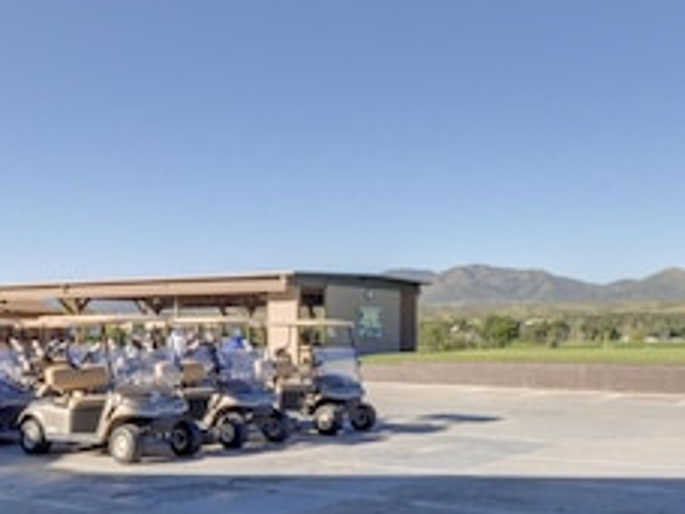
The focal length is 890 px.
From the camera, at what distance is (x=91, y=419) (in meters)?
11.6

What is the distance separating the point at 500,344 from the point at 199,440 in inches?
1183

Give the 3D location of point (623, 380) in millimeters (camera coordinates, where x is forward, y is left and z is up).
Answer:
(22822, -7394, -3289)

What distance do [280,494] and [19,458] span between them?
453 cm

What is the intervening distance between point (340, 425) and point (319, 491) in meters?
5.10

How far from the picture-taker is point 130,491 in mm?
9087

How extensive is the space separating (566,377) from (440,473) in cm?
1453

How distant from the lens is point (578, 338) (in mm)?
41912

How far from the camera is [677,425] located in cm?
1551

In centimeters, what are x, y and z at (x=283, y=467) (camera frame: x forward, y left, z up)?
(1067, 70, -257)

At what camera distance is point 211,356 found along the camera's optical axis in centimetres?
1303

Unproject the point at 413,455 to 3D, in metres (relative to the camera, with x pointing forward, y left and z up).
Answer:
(11.78, -0.96, -2.70)

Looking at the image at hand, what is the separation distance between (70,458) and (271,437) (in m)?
2.78

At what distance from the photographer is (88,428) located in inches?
455

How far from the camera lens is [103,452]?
39.4 feet

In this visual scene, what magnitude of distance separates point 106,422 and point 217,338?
247 centimetres

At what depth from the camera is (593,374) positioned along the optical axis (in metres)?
23.2

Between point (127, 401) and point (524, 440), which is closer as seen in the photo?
point (127, 401)

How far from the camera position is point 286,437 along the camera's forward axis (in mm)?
13178
